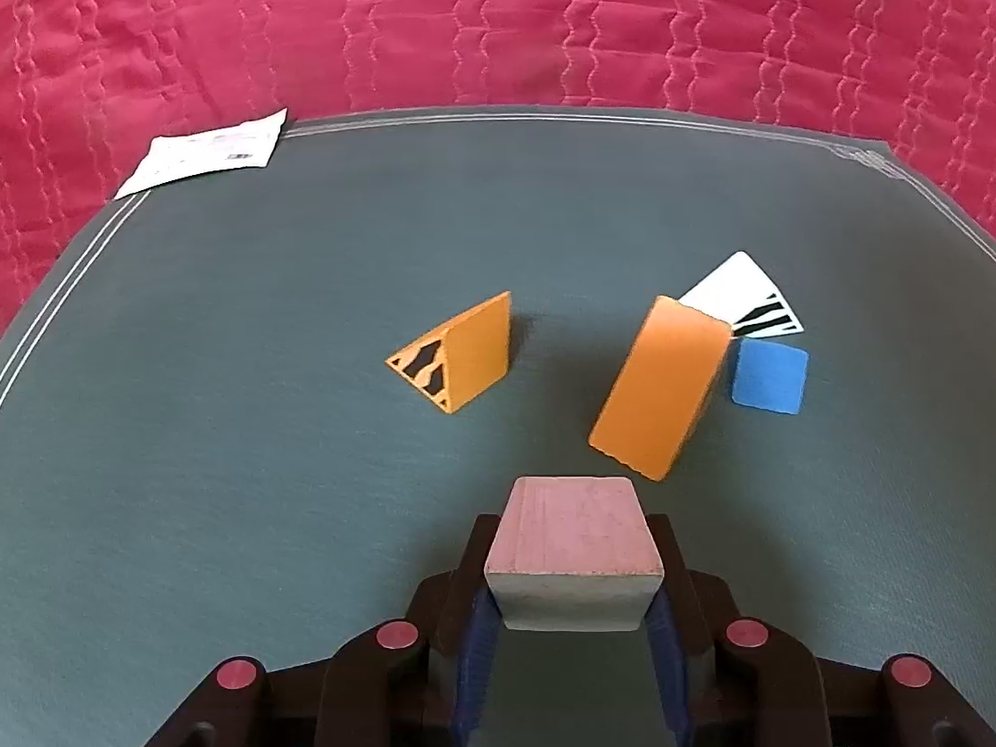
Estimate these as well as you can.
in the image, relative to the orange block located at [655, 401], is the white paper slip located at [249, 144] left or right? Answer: left
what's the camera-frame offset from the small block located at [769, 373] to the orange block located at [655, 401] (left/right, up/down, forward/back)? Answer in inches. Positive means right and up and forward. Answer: [-2.0, -0.4, -0.9]
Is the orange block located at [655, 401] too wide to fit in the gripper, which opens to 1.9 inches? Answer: No.
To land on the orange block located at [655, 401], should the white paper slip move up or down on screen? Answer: down
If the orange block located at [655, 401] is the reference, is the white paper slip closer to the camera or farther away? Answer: farther
